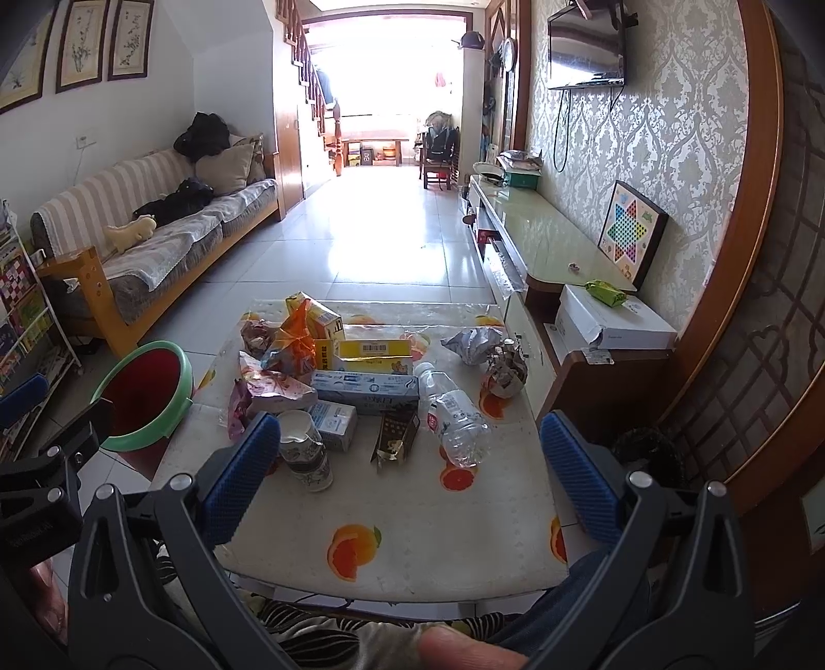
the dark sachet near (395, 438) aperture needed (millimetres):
45
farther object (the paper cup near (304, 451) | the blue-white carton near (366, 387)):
blue-white carton
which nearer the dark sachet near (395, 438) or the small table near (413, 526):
small table
